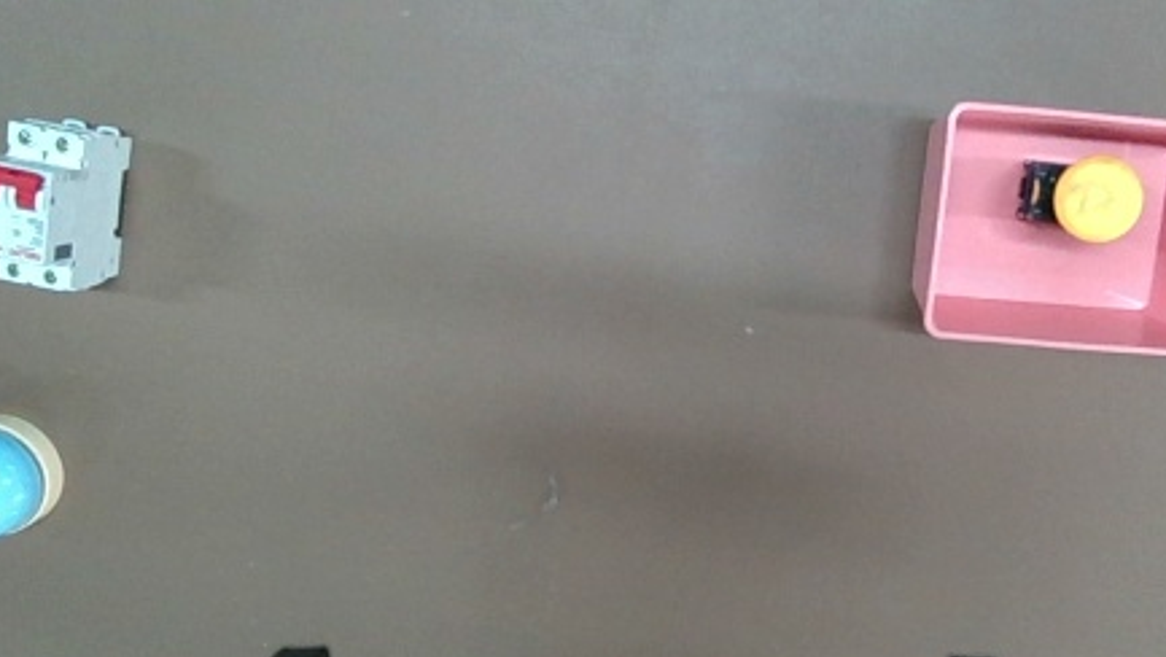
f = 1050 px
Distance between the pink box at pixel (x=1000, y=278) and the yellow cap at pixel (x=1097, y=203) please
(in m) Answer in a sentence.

Between the pink box at pixel (x=1000, y=278) and the yellow cap at pixel (x=1097, y=203), the distance is 0.096 meters.

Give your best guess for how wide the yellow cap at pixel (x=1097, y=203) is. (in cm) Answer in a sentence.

The span of the yellow cap at pixel (x=1097, y=203) from edge to edge is 4.1 centimeters.

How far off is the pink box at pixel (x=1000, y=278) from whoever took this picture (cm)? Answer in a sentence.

From the lens, the pink box at pixel (x=1000, y=278) is about 55.3 centimeters away.

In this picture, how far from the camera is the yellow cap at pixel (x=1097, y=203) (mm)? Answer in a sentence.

Seen from the camera, the yellow cap at pixel (x=1097, y=203) lies at a depth of 465 millimeters.

